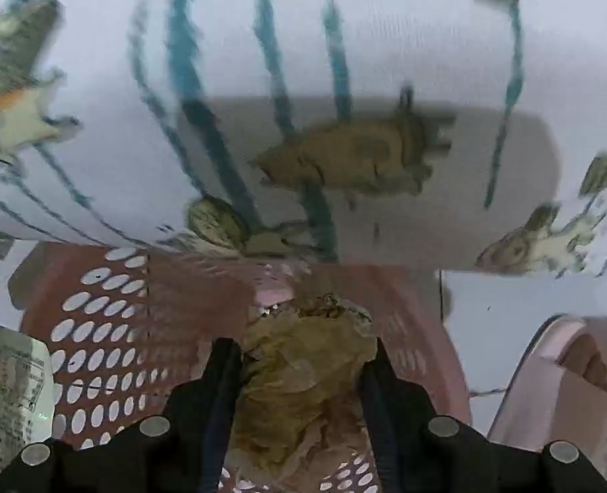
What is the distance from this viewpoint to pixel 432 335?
0.526ft

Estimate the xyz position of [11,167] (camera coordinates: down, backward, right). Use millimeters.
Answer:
(-20, -85, -76)

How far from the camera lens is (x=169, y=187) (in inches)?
3.82

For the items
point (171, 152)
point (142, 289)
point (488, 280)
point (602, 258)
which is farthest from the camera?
point (488, 280)

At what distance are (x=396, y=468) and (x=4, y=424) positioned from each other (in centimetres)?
14.7

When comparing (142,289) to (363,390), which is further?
(142,289)

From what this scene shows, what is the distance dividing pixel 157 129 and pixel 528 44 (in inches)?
3.06

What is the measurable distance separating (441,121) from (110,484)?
0.313ft

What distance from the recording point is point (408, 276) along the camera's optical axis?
165 mm

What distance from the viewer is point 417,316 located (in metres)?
0.16

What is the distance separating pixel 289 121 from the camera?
79mm

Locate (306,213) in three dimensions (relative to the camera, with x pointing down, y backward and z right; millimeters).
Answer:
(-9, -107, 1)

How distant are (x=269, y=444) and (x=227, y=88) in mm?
88

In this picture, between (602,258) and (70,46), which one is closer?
(70,46)

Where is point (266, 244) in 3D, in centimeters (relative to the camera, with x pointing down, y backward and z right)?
(0.0, -12.4, -1.1)

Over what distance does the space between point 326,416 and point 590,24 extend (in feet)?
0.37

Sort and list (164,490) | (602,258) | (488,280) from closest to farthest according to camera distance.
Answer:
1. (164,490)
2. (602,258)
3. (488,280)

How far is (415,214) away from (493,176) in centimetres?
2.3

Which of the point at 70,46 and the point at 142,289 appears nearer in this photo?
the point at 70,46

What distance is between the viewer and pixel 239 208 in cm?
10.6

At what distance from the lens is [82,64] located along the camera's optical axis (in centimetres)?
7.2

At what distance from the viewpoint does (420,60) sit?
68mm

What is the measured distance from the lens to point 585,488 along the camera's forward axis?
0.05 metres
